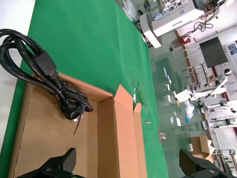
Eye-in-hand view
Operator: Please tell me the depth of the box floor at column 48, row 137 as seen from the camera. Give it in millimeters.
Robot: About 248 mm from the camera.
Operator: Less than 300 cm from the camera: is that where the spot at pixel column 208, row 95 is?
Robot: Nope.
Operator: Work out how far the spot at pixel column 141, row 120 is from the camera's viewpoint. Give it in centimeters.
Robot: Roughly 53.6 cm from the viewpoint.
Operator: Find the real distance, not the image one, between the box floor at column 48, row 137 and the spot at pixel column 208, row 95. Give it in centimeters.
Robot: ~555.5 cm
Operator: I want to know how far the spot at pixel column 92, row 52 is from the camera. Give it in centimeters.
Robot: Depth: 41.6 cm.
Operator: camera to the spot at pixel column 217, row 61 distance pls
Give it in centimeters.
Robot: It's about 576.2 cm away.
